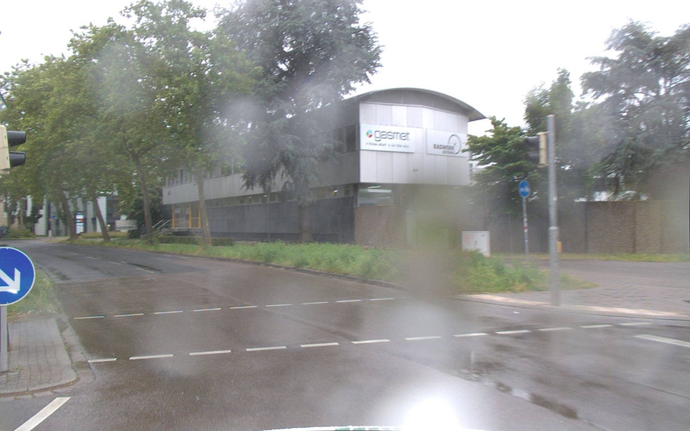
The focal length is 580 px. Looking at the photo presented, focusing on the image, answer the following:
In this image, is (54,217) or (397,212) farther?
(397,212)

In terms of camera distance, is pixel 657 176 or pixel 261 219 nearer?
pixel 657 176

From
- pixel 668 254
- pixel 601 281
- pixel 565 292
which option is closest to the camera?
pixel 565 292

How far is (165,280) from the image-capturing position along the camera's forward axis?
6805 millimetres

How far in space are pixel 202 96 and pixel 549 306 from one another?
21657mm

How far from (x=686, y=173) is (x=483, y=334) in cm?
3968

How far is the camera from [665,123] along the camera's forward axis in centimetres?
4745

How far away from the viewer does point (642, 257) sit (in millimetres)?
22010

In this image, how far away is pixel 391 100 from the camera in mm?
36618

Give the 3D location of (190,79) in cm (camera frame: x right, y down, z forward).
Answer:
(-723, -567, 2616)

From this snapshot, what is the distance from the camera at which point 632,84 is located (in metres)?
50.2

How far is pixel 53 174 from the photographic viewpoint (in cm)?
610

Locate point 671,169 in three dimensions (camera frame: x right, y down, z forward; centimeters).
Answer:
(2313, -293, 4182)

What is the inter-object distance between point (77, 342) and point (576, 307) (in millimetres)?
7954

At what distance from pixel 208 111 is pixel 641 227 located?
22691 mm

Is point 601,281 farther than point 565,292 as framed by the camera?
Yes

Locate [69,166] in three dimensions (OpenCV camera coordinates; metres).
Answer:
(-3.11, -0.48, 6.43)

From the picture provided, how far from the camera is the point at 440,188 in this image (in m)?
41.1

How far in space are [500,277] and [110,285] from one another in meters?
9.12

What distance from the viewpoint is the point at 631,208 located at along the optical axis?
26.6 m

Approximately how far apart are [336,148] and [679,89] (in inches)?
1129

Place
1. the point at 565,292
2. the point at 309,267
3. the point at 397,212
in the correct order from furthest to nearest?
the point at 397,212 → the point at 309,267 → the point at 565,292

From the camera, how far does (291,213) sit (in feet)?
143
